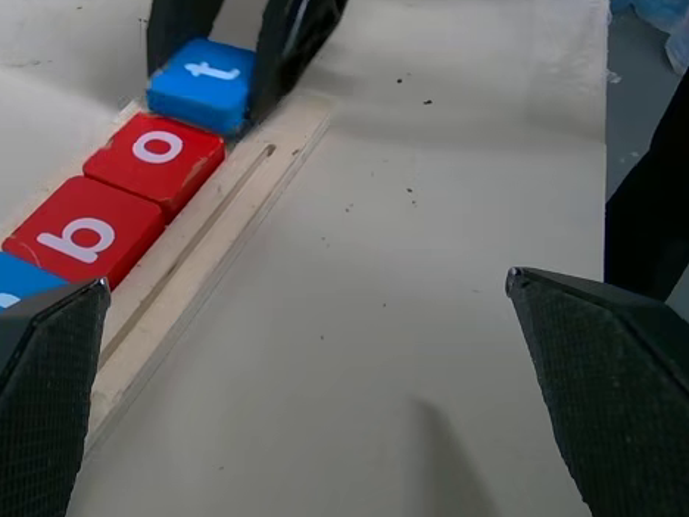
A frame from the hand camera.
- Stitching this image onto the right end of a panorama, would the red tile at column 93, row 230 sit nearer the stitch line than the far edge?
= yes
- If the red tile at column 93, row 230 were knocked straight sideways toward the farther of the photo's left and right edges, which edge would it head for, right or left?
= right
